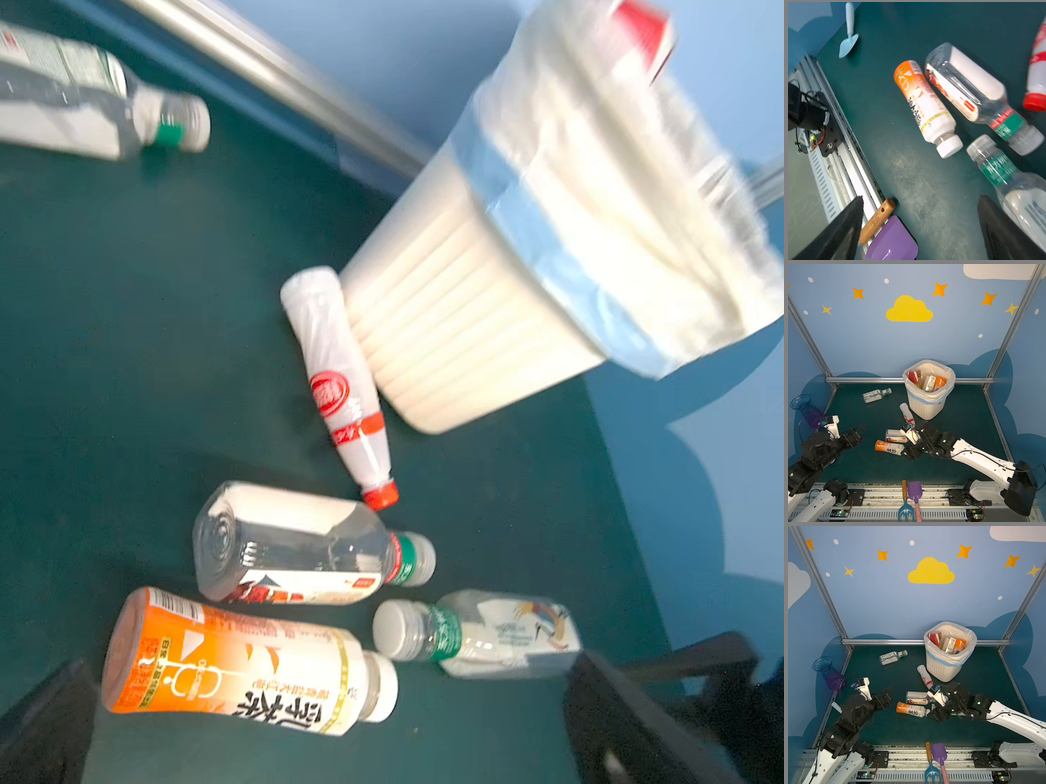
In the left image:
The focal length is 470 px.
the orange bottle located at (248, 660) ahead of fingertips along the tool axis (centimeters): 11
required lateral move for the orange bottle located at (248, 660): left
